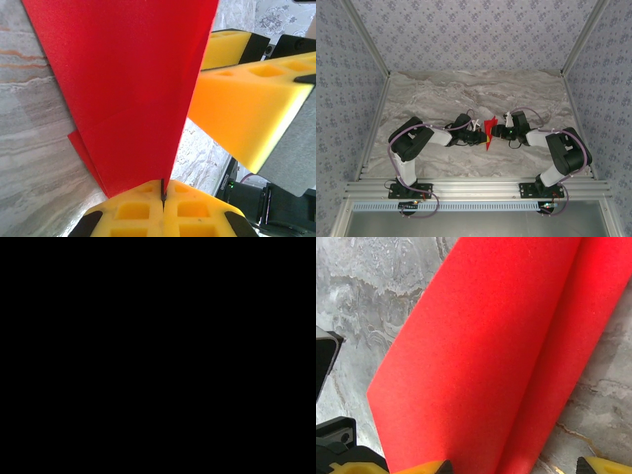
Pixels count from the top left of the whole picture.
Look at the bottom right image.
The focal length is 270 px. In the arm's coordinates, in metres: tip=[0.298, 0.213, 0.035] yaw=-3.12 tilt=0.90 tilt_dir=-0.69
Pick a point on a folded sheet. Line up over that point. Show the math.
Folded sheet: at (497, 342)
Going straight down, the gripper lands at: (551, 460)
Offset right in the picture ≈ 0.002 m
Offset up in the picture ≈ 0.044 m
Picture right, in the arm's axes = (cos(yaw), sin(yaw)) = (cos(-3.12), sin(-3.12)) = (-1.000, -0.022)
Picture up, in the arm's axes = (-sin(yaw), cos(yaw)) = (0.022, -1.000)
Move = offset right × picture right + offset up × picture up = 0.002 × (-1.000, -0.022) + 0.044 × (0.022, -1.000) = (-0.001, -0.044) m
Goal = tip + move = (0.298, 0.213) + (-0.001, -0.044) = (0.297, 0.169) m
Distance to move = √((-0.001)² + (-0.044)²) = 0.044 m
Lined up before the move (within 0.02 m)? 0.044 ≥ 0.02, so no
